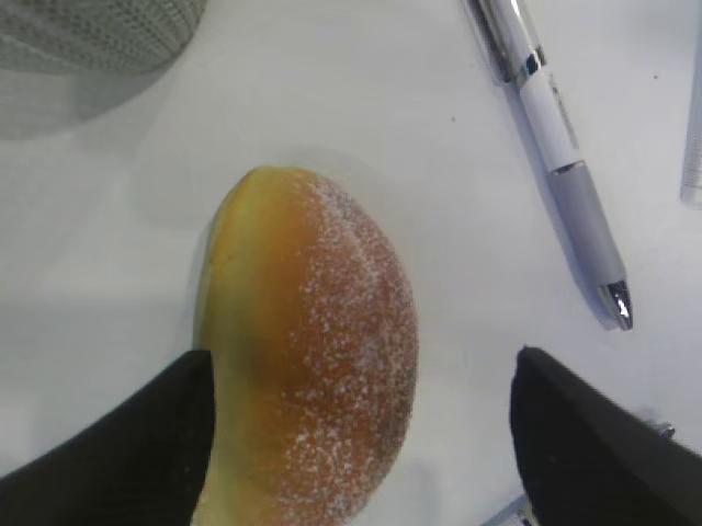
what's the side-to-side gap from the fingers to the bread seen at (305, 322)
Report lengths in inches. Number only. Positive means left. 0.5
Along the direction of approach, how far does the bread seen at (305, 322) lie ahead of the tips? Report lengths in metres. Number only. 0.014
